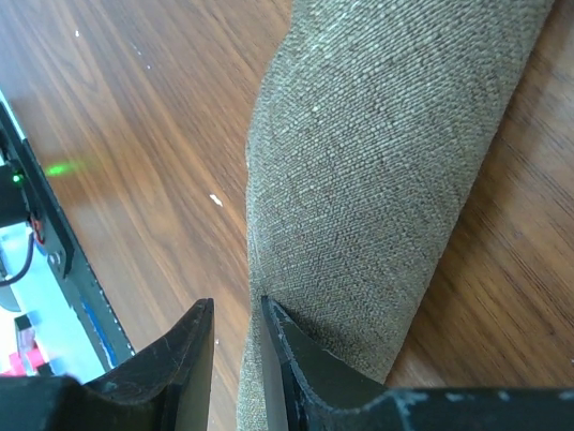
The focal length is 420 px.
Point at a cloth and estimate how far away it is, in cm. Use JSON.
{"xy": [387, 90], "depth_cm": 9.1}
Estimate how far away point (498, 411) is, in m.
0.03
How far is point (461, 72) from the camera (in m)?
0.08
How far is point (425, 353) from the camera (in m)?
0.13
